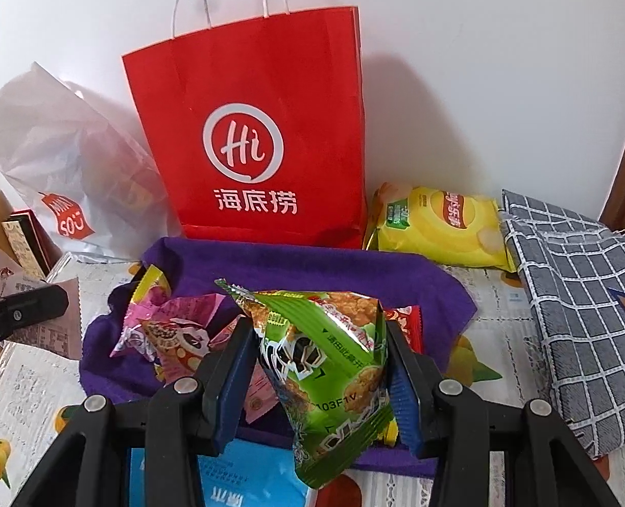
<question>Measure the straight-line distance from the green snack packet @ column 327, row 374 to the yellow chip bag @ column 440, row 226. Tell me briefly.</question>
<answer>I'd say 29.8 cm.</answer>
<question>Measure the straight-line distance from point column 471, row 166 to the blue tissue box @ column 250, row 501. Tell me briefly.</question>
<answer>I'd say 44.2 cm.</answer>
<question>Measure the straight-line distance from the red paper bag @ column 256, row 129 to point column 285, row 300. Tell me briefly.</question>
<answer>I'd say 21.2 cm.</answer>
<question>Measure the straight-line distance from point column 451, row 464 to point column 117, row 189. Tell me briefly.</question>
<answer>I'd say 40.5 cm.</answer>
